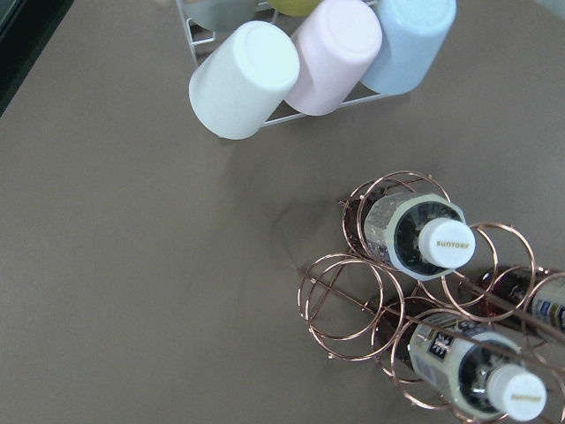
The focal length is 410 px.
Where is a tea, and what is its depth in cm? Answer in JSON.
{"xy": [423, 237], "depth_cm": 29.8}
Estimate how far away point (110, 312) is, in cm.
43.0
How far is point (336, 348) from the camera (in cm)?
44.6
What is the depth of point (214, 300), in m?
0.44
